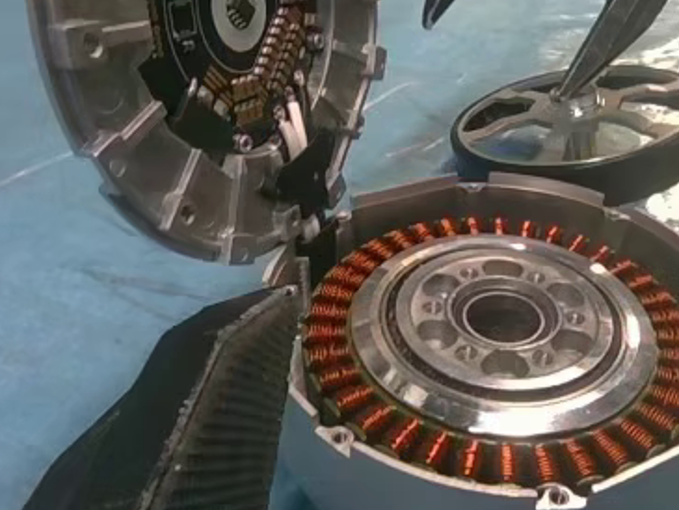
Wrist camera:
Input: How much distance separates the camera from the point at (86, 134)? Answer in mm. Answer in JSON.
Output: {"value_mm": 104}
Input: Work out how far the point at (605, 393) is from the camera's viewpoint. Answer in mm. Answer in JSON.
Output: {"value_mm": 122}
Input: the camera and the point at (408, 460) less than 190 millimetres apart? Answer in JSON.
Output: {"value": true}
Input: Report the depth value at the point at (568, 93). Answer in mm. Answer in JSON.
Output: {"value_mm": 241}
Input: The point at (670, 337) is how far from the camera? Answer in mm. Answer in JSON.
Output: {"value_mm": 133}
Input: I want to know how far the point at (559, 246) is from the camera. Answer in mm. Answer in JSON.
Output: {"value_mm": 159}
